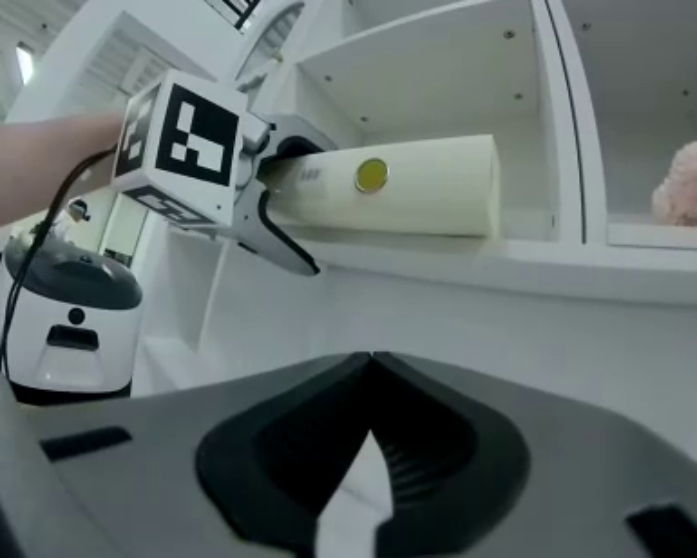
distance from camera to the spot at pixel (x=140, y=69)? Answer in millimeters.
1600mm.

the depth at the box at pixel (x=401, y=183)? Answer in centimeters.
18.0cm.

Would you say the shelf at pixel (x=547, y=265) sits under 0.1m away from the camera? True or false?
False.

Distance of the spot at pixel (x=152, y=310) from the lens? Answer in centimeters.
54.0cm.

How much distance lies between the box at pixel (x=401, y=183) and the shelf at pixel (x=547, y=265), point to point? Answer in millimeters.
121mm.

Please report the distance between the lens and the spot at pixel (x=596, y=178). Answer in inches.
5.6in.

